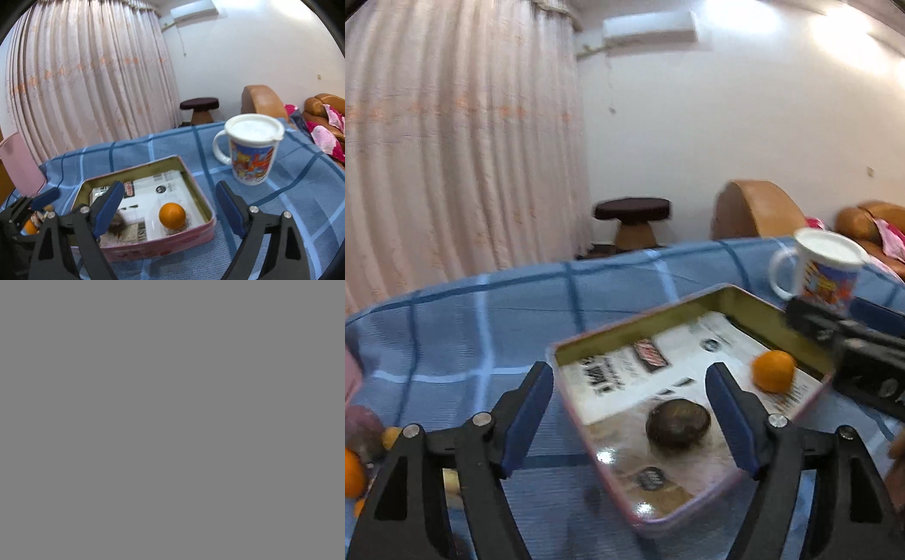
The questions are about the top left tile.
(1) Does the gap between the lens and the tin tray at (195, 187) exceed 0.1 m? True or false?
Solution: true
(2) How far does the orange at (171, 216) lie from the point of view of this shot in m? Just the number.
Solution: 0.15
(3) Tell me the distance between the tin tray at (195, 187) and the surface at (209, 103). Report lengths in m. Just the number.
Solution: 1.83
(4) How far from the camera would you say the surface at (70, 153) is in m? Just the number.
Solution: 0.34
(5) please estimate depth for the surface at (157, 70)
Report lengths in m. Just the number.
Solution: 1.89
(6) The surface at (75, 218) vs the surface at (224, 70), which is nearer the lens?
Solution: surface at (75, 218)
(7) Tell me: the surface at (209, 103) or the surface at (131, 49), which is nearer the camera?
Solution: surface at (131, 49)
